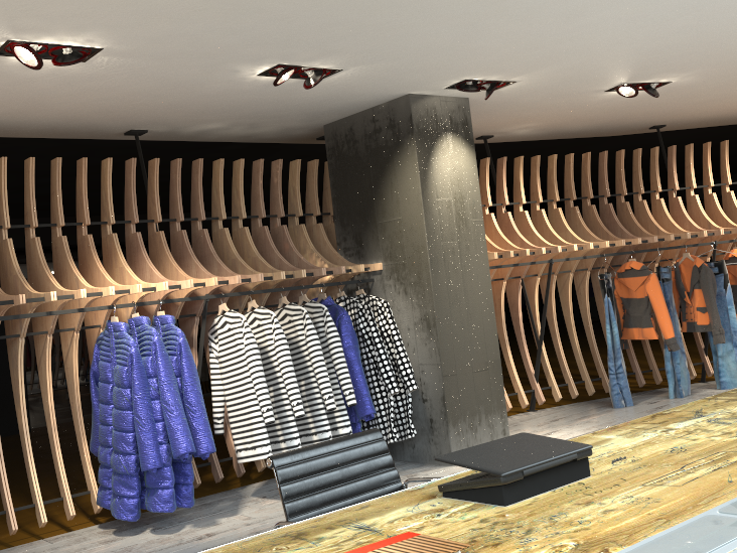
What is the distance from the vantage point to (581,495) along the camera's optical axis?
2303 millimetres

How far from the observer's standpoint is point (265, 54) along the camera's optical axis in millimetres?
5182

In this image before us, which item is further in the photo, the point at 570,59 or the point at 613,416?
the point at 613,416

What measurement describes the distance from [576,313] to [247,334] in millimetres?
17294

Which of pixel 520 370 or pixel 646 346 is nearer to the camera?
pixel 646 346

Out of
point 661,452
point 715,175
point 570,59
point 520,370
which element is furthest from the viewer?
point 715,175

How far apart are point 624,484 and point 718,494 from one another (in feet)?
0.88

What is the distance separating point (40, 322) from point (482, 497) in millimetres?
4575

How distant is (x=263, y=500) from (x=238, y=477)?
104 cm

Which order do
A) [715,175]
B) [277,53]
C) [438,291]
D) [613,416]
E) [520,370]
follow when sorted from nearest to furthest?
[277,53], [438,291], [613,416], [520,370], [715,175]

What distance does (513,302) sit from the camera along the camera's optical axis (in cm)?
884

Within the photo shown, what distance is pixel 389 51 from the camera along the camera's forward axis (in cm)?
541

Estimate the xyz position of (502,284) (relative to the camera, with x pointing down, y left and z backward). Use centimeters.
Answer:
(8, -130, -863)

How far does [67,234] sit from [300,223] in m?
4.01

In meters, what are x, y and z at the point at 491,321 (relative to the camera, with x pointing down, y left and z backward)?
(0.35, -0.96, -6.97)

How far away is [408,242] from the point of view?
6.78m

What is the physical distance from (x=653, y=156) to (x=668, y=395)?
2509 millimetres

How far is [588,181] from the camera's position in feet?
30.0

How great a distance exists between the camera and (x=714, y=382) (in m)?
9.24

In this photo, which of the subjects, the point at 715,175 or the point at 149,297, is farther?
the point at 715,175

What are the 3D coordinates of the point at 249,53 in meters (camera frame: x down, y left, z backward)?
(-1.29, 0.69, -5.13)

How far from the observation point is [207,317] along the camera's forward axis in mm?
6969

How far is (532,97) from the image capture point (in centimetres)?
729
